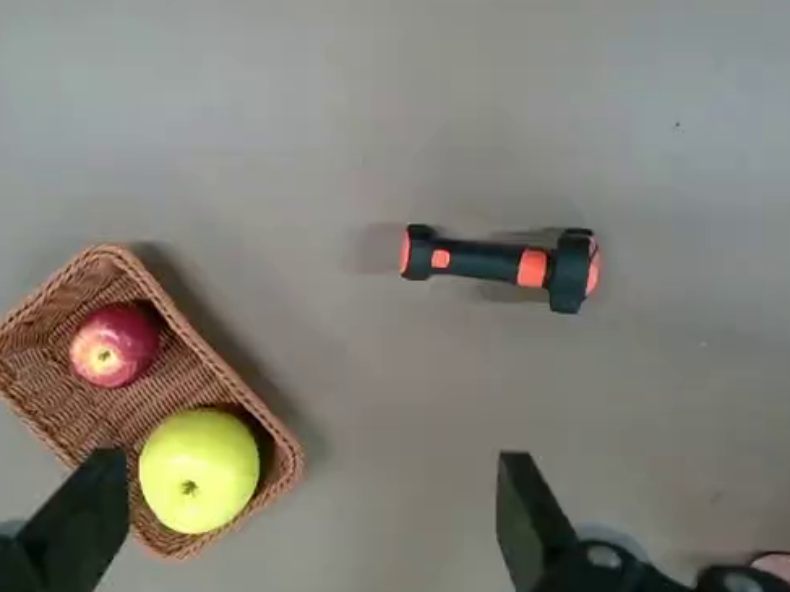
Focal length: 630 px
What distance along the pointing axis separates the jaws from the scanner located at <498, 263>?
40.1 cm

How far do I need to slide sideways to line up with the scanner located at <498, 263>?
right by 13.2 cm

